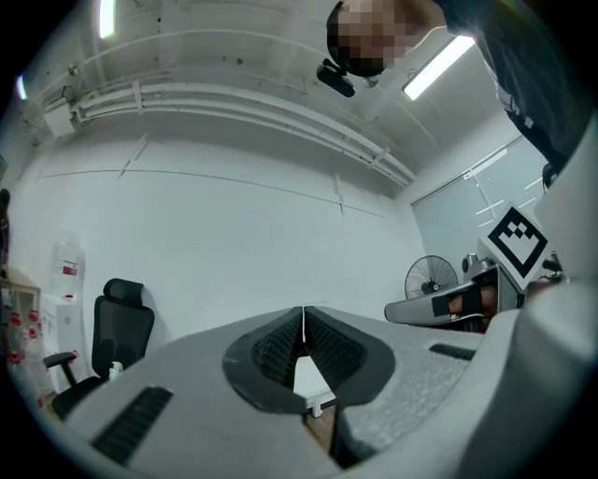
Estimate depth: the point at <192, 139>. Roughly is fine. The camera is 1.18 metres from the point at <192, 139>.
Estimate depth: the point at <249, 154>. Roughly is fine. The camera is 1.39 metres from the point at <249, 154>.
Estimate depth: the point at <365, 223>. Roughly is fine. The camera is 1.75 metres from the point at <365, 223>.
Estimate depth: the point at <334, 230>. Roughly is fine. The camera is 1.49 metres from the point at <334, 230>.
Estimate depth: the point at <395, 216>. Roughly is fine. The camera is 2.16 metres from the point at <395, 216>.
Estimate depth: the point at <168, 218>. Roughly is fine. The camera is 0.89 metres from the point at <168, 218>.
